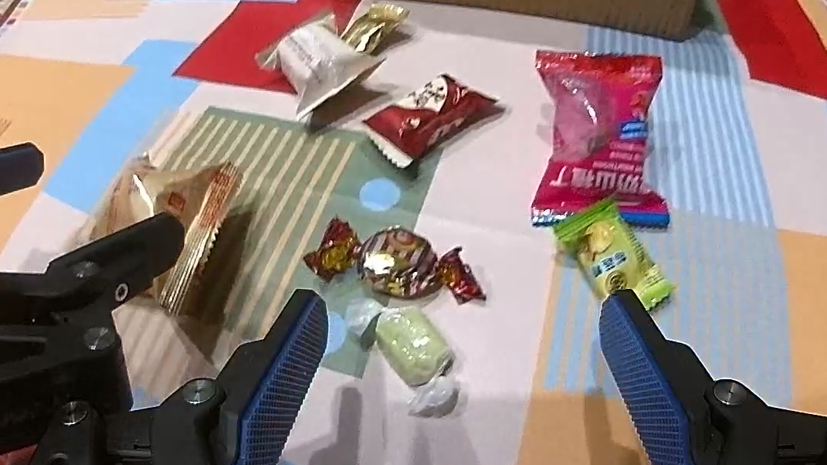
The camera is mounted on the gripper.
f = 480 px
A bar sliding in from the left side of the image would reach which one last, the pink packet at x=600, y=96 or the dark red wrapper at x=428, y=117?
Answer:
the pink packet
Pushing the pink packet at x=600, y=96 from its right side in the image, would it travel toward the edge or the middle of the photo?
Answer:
the middle
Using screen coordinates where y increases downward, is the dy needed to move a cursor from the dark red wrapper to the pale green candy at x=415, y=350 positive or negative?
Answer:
positive
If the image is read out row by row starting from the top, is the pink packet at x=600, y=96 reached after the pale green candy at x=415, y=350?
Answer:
no
